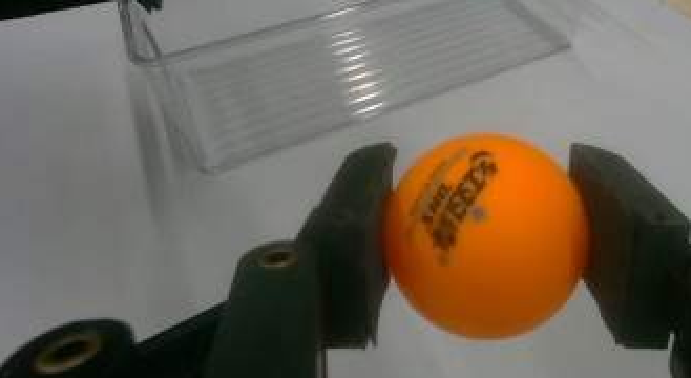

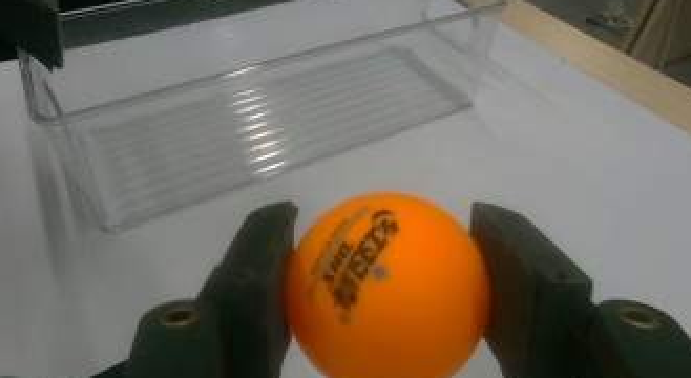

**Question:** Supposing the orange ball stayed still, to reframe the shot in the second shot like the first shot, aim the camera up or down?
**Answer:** down

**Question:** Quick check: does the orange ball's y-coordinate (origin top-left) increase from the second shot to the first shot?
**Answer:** no

